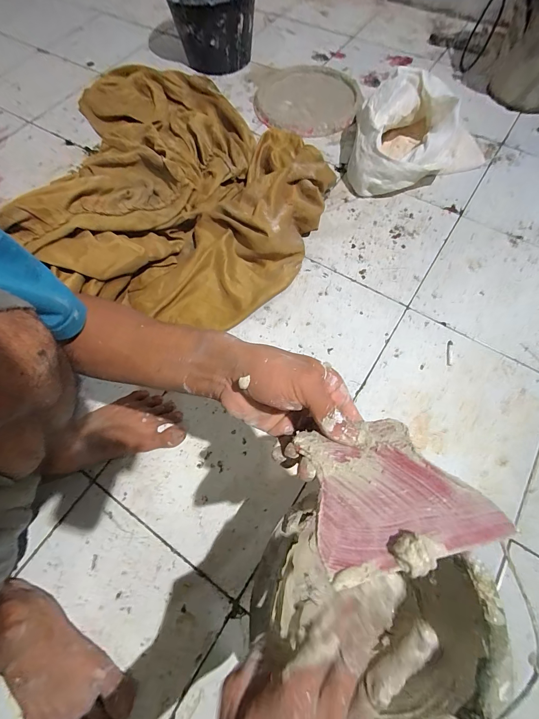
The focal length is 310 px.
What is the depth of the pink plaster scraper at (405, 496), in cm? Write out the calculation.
Edges: (322, 561), (513, 525)
Physical span: about 13.2 cm
Span in pixels = sqrt((513 - 322)^2 + (561 - 525)^2) = 194 px
Distance = focal length * physical span / span in pixels = 310 * 13.2 / 194 = 21.1 cm
